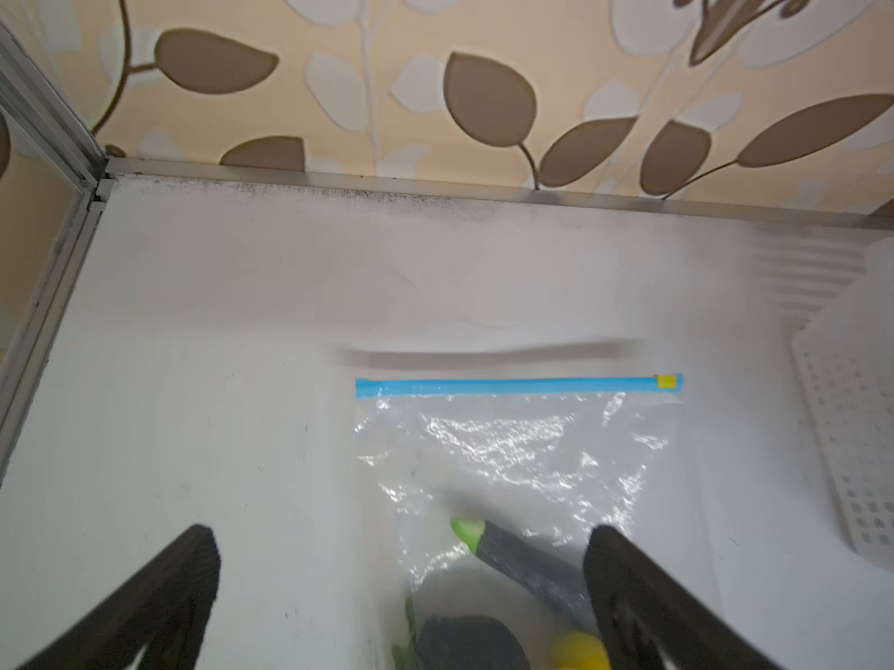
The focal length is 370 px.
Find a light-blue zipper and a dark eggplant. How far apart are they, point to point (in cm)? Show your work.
Light-blue zipper: at (512, 386), depth ≈ 30.2 cm
Dark eggplant: at (523, 560), depth ≈ 27.2 cm
Gap across the image ≈ 11.5 cm
Depth gap = 30.2 − 27.2 = 3.0 cm
Distance = √(gap across the image² + depth gap²) = √(11.5² + 3.0²) = 11.9 cm
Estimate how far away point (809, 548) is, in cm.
30.8
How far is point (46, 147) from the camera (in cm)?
37.9
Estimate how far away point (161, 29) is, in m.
0.306
